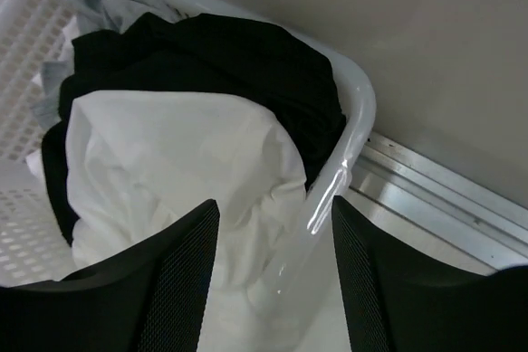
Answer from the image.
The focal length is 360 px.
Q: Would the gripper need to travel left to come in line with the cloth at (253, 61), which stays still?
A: Yes.
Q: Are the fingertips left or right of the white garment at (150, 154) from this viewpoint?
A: right
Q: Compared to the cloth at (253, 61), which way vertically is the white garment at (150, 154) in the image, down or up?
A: down
